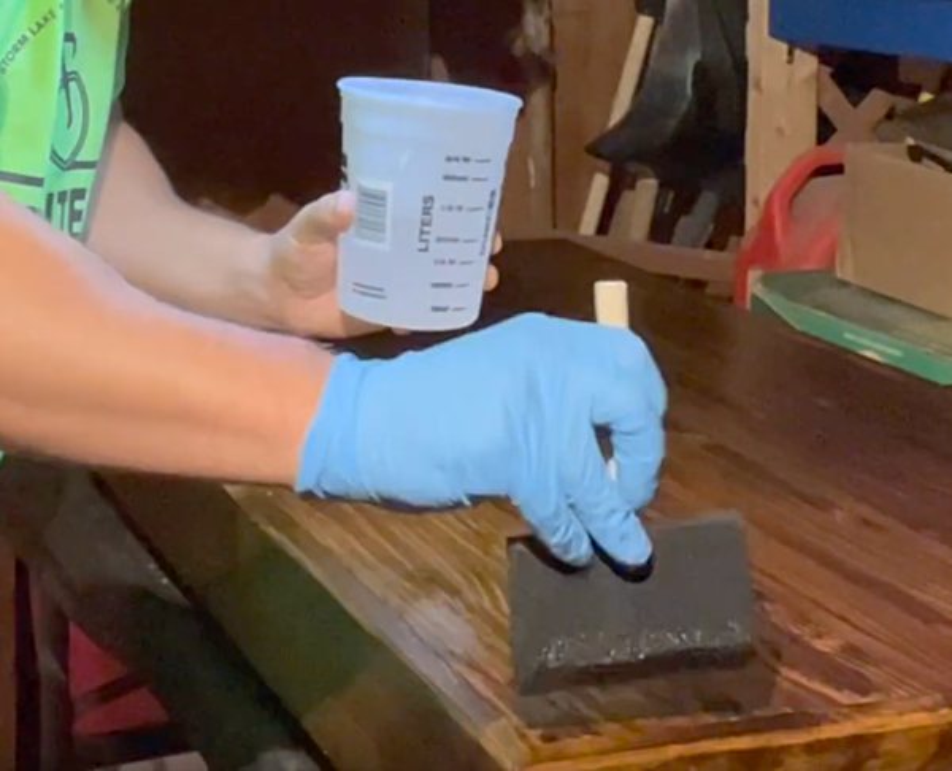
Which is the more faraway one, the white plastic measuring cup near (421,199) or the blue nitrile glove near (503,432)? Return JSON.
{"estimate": "white plastic measuring cup"}
